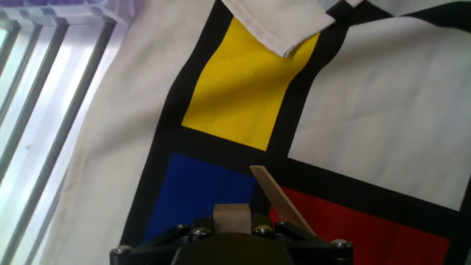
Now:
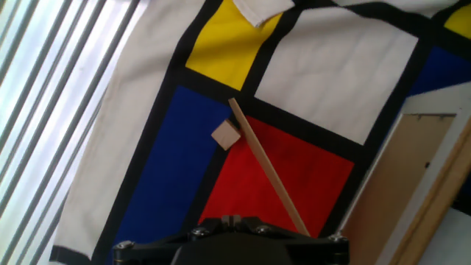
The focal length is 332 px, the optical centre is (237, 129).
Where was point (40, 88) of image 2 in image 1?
out of view
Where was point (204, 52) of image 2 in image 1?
[207, 102]
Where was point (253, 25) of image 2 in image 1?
[279, 54]
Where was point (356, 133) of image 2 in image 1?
[446, 196]
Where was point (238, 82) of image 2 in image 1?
[262, 139]
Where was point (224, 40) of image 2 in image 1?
[235, 82]
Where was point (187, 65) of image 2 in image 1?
[184, 124]
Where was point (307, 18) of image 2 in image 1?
[358, 35]
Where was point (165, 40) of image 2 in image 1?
[150, 91]
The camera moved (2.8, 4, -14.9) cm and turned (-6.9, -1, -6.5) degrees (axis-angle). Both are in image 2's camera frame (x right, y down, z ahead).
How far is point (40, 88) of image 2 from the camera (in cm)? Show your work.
Match in image 1: out of view, so can't triangulate
Estimated depth ~ 46.7 cm
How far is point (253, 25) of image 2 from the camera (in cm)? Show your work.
Match in image 1: (279, 54)
Lens distortion: small
Corrected for the turn = (279, 54) rotated by (6.9, 1, 6.5) degrees = (297, 16)
Disparity in x = 297 - 253 = 44 px
Pixels from centre = 297 - 237 = 60 px
Depth = (focal length * move right - pixels from centre * move ahead) / disparity = (332 * 2.8 - 60 * (-14.9)) / 44 = (929.6 - (-894)) / 44 = 1823.6 / 44 = 41.4 cm
